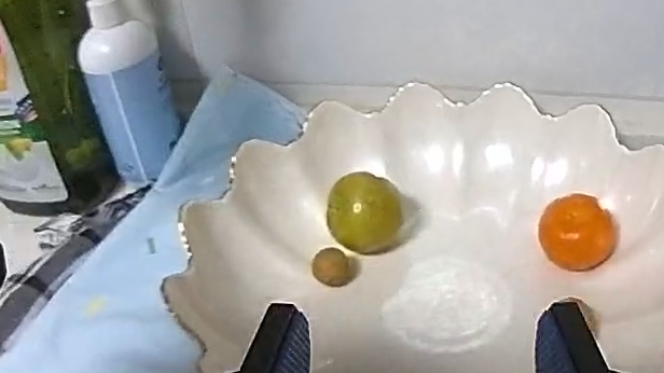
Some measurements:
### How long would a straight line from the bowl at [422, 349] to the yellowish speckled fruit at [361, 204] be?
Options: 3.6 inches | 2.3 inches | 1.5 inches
3.6 inches

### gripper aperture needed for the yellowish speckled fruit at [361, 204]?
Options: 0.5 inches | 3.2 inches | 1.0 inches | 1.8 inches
1.8 inches

